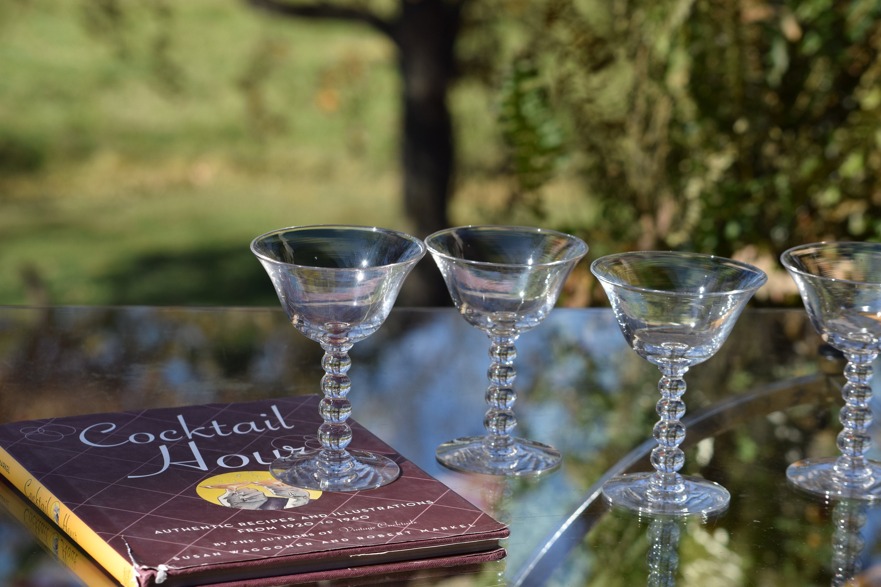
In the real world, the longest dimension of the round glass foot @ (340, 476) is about 64 mm.
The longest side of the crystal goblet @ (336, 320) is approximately 130 mm.
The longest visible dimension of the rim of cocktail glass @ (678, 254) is 90 mm.
